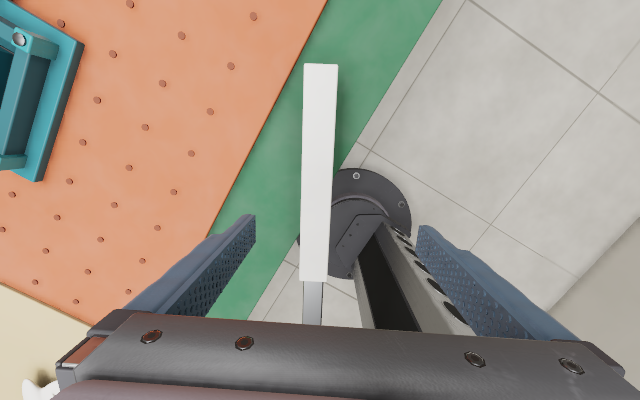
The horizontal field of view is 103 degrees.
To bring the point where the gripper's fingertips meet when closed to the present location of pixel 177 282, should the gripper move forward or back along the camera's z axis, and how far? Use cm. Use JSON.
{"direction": "back", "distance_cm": 9.9}

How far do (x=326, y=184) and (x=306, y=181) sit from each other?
0.02 m

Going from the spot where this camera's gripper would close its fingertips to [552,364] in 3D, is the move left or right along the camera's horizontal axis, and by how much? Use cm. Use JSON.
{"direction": "right", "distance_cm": 4.6}

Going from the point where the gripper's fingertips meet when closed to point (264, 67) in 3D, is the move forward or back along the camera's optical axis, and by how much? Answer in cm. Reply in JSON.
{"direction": "forward", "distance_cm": 8.0}

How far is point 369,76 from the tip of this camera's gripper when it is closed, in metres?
0.19

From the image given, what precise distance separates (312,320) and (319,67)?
0.30 m

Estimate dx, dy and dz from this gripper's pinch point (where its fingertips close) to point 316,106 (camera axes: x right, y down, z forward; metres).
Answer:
(-0.016, -0.122, 0.054)

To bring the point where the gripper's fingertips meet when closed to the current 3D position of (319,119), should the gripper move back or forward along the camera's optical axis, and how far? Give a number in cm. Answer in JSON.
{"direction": "forward", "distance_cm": 5.7}

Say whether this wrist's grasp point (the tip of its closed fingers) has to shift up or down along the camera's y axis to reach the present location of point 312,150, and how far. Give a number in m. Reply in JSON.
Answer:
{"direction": "up", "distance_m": 0.079}

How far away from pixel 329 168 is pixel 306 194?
38mm

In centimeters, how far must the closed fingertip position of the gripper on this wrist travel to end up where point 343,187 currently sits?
81.2

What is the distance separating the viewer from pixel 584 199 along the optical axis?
104.2 centimetres

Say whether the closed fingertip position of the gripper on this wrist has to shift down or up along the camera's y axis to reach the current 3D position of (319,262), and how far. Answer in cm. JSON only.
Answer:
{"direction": "down", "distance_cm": 4.7}

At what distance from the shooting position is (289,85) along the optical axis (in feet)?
0.98

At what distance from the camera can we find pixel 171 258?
34.8 centimetres

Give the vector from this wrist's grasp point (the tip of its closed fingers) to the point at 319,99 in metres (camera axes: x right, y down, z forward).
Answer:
(-0.013, -0.128, 0.052)

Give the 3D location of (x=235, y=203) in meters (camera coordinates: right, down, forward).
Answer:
(-0.110, 0.005, 0.334)

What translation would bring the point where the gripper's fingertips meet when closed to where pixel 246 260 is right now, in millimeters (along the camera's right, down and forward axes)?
(-114, 57, 148)

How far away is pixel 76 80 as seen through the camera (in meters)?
0.29

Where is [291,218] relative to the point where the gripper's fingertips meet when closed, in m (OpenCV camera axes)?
(-0.050, -0.003, 0.131)
